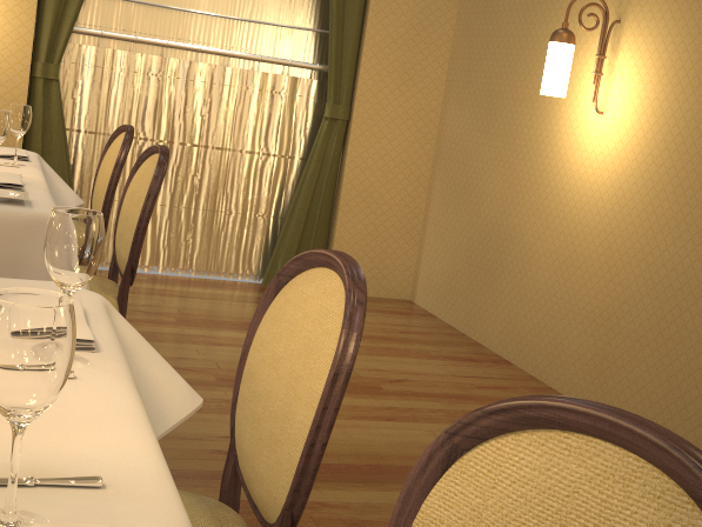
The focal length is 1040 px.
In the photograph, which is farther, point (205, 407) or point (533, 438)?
point (205, 407)

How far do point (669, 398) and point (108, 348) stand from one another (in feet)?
9.76

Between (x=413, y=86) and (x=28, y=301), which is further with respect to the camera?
(x=413, y=86)

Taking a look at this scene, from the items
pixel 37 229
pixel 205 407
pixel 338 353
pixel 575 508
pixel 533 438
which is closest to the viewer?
pixel 575 508

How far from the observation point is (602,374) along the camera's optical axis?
14.9ft

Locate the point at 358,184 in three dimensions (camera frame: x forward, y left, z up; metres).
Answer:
(6.25, -0.04, 0.48)

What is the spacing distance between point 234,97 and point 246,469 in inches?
179

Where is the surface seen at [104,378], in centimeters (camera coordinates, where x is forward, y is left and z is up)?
(150, 36, -17)

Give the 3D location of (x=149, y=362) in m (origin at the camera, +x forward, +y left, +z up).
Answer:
(2.03, 0.39, -0.19)

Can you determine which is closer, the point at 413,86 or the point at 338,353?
the point at 338,353

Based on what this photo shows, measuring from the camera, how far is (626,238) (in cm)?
447

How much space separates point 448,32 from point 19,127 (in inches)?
123

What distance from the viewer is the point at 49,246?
4.87ft

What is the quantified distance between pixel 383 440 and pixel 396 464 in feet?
0.75

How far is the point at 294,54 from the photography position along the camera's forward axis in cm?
620

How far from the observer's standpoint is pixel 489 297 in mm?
5551

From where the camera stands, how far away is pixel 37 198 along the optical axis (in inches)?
124

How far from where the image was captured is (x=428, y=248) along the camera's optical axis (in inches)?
249

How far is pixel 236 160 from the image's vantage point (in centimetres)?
616

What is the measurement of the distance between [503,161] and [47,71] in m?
2.49

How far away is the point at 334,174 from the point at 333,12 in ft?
3.10

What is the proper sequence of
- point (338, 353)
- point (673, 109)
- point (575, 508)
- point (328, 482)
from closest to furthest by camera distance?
point (575, 508), point (338, 353), point (328, 482), point (673, 109)

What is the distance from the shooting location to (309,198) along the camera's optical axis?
618cm
